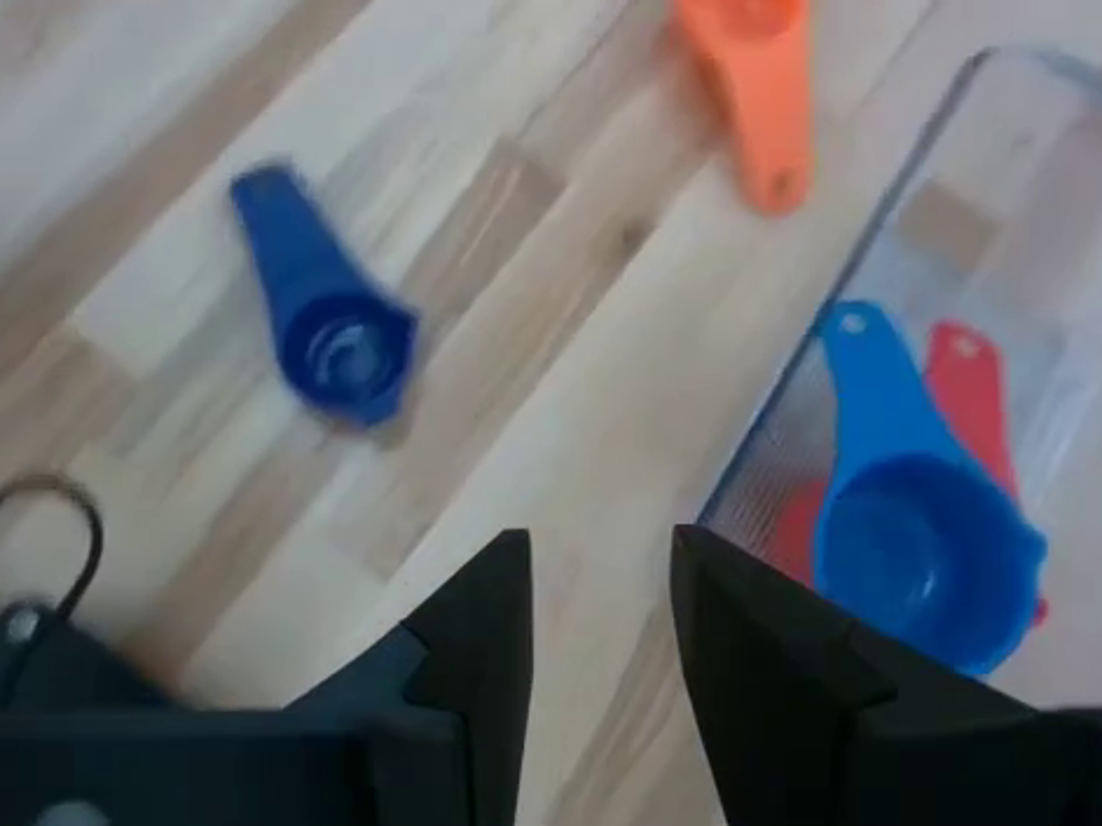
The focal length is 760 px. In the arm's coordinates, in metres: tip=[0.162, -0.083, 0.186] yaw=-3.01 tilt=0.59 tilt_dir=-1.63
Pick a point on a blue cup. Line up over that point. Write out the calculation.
Blue cup: pixel (908, 527)
Where the gripper would land: (497, 593)
Error right in the picture ≈ 0.166 m
Error up in the picture ≈ 0.025 m
Picture right, in the arm's axes = (cos(yaw), sin(yaw)) = (cos(-3.01), sin(-3.01)) = (-0.991, -0.131)
Picture up, in the arm's axes = (-sin(yaw), cos(yaw)) = (0.131, -0.991)
Move = error right × picture right + error up × picture up = 0.166 × (-0.991, -0.131) + 0.025 × (0.131, -0.991) = (-0.161, -0.047) m
Target = tip + move = (0.162, -0.083) + (-0.161, -0.047) = (0.001, -0.130) m
Length of the move = √((-0.161)² + (-0.047)²) = 0.168 m
Already lined up (within 0.02 m)? 0.168 ≥ 0.02, so no
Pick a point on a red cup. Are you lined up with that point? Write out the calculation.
Red cup: pixel (981, 422)
Where the gripper would land: (497, 593)
Error right in the picture ≈ 0.178 m
Error up in the picture ≈ 0.061 m
Picture right, in the arm's axes = (cos(yaw), sin(yaw)) = (cos(-3.01), sin(-3.01)) = (-0.991, -0.131)
Picture up, in the arm's axes = (-sin(yaw), cos(yaw)) = (0.131, -0.991)
Move = error right × picture right + error up × picture up = 0.178 × (-0.991, -0.131) + 0.061 × (0.131, -0.991) = (-0.168, -0.084) m
Target = tip + move = (0.162, -0.083) + (-0.168, -0.084) = (-0.006, -0.167) m
Length of the move = √((-0.168)² + (-0.084)²) = 0.188 m
Lined up (within 0.02 m)? 0.188 ≥ 0.02, so no
